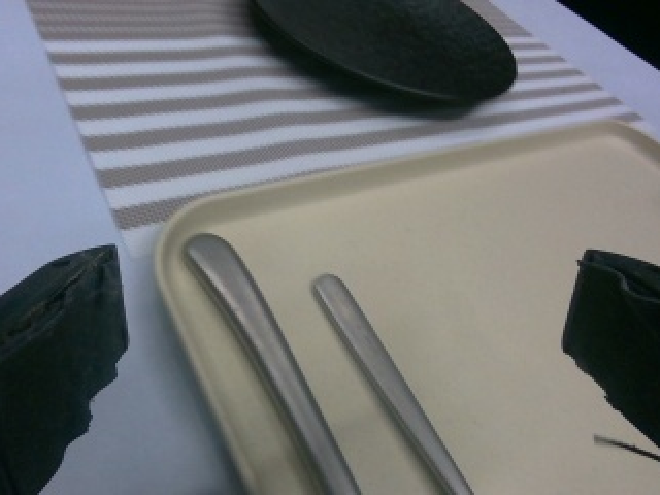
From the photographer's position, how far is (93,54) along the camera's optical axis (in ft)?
0.756

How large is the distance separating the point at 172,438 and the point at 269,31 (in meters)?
0.267

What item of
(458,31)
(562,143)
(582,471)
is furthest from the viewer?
(458,31)

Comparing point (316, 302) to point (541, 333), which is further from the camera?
point (541, 333)

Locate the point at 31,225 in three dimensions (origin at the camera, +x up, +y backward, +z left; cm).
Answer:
(0.8, -15.8, 11.0)

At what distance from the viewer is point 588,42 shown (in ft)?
1.678

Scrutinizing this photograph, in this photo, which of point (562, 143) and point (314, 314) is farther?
point (562, 143)

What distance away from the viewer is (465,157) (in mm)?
260

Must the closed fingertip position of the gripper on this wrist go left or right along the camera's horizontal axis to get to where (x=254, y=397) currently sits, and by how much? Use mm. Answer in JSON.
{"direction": "left", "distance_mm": 27}

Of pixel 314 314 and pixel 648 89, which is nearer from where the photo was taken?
pixel 314 314

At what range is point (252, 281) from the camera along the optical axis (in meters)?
0.165

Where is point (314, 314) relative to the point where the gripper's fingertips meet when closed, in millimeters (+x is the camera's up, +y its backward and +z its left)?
(-18, -56, 9)

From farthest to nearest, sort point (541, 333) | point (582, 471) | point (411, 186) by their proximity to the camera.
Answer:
point (411, 186)
point (541, 333)
point (582, 471)

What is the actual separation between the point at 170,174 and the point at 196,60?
0.320ft

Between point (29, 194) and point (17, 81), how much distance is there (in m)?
0.075

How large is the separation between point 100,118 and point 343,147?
0.403 ft

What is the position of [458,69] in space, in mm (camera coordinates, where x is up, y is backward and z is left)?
(130, -332, -94)

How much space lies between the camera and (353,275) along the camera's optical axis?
0.188 m

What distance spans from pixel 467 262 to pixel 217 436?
0.449ft

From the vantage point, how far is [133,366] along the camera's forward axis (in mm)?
139

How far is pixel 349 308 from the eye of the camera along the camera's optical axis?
6.91 inches

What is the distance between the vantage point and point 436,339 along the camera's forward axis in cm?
18.1

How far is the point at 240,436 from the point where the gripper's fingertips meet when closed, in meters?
0.060

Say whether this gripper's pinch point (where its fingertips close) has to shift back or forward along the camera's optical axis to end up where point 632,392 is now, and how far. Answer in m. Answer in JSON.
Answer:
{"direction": "back", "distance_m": 0.036}

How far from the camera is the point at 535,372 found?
18.8cm

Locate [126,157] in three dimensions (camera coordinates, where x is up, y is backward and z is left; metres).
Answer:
(0.040, -0.192, 0.090)

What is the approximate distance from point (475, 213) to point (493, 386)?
98mm
